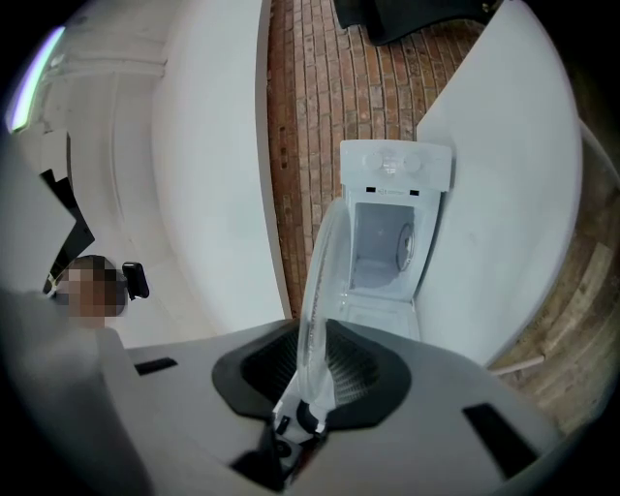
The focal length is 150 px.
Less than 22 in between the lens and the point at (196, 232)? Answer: No
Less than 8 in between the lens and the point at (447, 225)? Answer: No
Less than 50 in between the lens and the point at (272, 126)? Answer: Yes
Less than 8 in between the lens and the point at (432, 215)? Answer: No
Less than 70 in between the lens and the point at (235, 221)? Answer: Yes
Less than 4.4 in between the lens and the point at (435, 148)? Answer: No
